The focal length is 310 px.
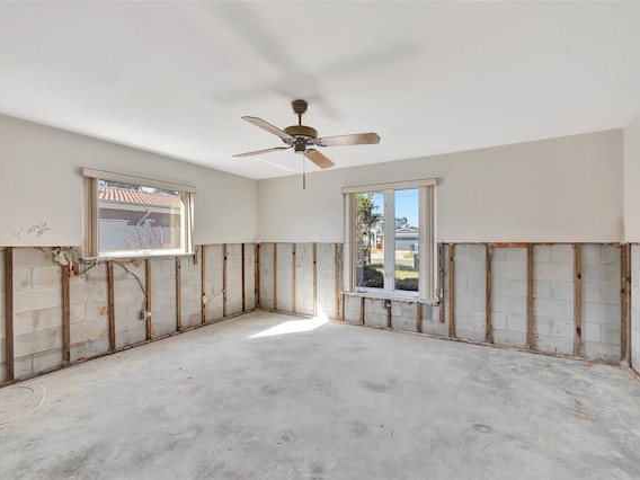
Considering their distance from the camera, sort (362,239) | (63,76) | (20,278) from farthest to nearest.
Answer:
1. (362,239)
2. (20,278)
3. (63,76)

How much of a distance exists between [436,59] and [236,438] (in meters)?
2.95

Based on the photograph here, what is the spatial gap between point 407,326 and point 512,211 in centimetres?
216

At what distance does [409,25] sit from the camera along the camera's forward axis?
173 cm

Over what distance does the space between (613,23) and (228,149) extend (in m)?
3.72

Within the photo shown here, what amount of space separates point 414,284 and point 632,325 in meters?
2.41

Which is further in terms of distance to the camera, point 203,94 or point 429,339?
point 429,339

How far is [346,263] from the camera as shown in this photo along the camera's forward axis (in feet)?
16.9

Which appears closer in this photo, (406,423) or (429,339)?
(406,423)

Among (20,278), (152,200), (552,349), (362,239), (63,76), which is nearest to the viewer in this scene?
(63,76)

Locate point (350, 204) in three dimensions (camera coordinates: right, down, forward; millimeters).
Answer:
(530, -601, 5160)

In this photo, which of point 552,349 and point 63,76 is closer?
point 63,76

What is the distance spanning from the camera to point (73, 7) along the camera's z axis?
5.23 feet

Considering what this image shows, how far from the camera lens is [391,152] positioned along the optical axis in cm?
426

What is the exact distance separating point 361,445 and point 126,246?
148 inches

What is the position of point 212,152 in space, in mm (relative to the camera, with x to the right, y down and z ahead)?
(-1479, -1205, 4228)

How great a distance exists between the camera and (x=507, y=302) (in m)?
3.96

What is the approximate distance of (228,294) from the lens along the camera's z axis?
555cm

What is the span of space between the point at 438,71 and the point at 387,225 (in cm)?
284

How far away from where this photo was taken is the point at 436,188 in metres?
4.38

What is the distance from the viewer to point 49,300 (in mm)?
3295

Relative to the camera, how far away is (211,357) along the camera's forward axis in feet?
12.0

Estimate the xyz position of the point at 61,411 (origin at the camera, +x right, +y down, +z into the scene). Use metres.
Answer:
(-2.10, 1.40, 2.51)
